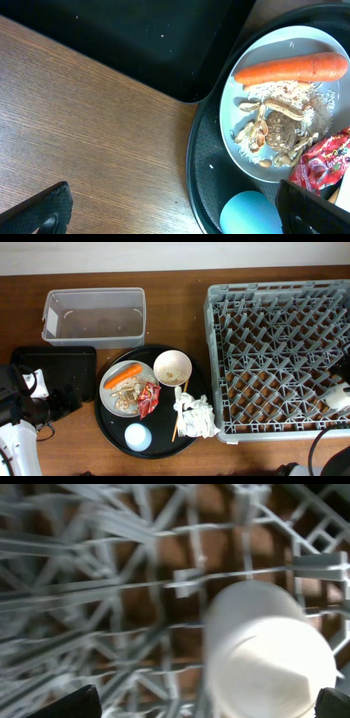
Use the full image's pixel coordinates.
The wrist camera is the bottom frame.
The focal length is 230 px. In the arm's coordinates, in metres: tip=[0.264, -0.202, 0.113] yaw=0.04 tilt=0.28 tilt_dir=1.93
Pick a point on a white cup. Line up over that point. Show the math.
White cup: at (269, 663)
Going straight down, the gripper lands at: (220, 631)
Error right in the picture: about 0.027 m
Error up in the picture: about 0.008 m (as if seen from straight overhead; perspective puts the point's pixel below the landing spot)
Picture right, in the arm's axes = (cos(yaw), sin(yaw)) = (cos(0.04), sin(0.04)) = (0.999, 0.040)
Picture up, in the arm's axes = (-sin(yaw), cos(yaw)) = (-0.040, 0.999)
Move = error right * picture right + error up * picture up = 0.027 * (0.999, 0.040) + 0.008 * (-0.040, 0.999) = (0.027, 0.009) m
New position = tip + move = (0.264, -0.202) + (0.027, 0.009) = (0.291, -0.193) m
Distance to move = sqrt(0.027^2 + 0.009^2) = 0.028 m
Lined up to begin with (within 0.02 m)? 0.028 >= 0.02, so no
